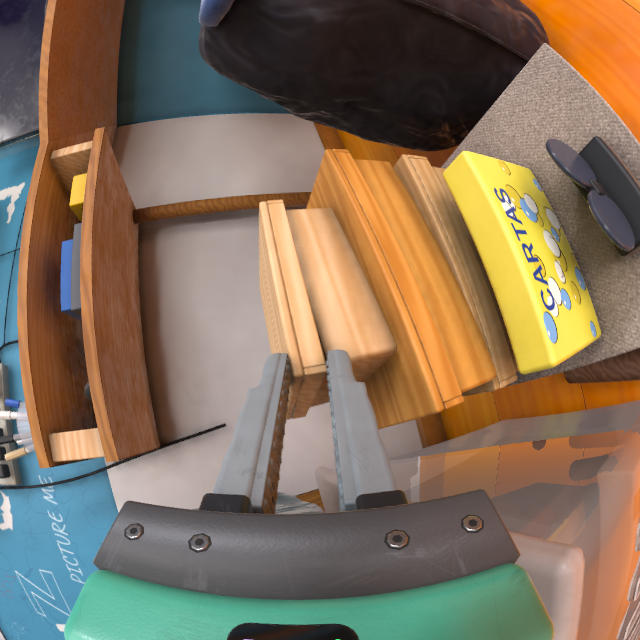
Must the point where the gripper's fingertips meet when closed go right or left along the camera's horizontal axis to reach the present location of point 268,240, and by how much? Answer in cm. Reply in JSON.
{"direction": "left", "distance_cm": 2.7}

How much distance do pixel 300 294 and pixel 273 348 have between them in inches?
3.12

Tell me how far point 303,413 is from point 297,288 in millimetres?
108

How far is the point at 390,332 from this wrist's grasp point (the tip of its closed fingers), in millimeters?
56

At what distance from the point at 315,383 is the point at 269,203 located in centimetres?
13.3

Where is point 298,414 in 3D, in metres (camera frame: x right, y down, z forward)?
(-0.017, 0.074, 0.239)

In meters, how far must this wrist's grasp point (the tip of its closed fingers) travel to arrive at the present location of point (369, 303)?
0.06

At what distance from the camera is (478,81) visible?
24.0 cm

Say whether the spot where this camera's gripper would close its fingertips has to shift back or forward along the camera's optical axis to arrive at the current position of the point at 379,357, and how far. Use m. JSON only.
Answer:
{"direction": "forward", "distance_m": 0.020}

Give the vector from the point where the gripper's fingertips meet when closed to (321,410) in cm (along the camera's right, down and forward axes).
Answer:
(0.9, 15.1, 42.7)

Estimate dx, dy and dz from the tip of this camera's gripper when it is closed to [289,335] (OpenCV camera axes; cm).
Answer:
(-1.0, -1.6, 0.1)

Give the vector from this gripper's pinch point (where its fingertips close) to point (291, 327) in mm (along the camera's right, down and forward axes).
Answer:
(-9, -20, 3)

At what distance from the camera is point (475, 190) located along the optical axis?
0.17m

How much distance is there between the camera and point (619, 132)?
11.9 centimetres

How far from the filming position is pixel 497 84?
0.784 feet

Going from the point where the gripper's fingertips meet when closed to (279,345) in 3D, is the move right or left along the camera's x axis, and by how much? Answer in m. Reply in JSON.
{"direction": "left", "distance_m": 0.020}

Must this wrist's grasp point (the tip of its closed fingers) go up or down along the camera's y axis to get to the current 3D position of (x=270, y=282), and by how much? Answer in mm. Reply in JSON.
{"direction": "up", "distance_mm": 49}

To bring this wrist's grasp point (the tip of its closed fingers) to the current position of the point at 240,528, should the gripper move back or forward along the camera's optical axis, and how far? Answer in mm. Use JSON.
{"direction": "back", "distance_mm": 116}

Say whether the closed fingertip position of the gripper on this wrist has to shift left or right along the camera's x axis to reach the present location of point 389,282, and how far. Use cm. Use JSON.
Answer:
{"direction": "right", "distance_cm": 4.7}

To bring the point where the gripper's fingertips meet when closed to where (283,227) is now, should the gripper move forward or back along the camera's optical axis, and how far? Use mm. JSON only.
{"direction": "forward", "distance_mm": 40}
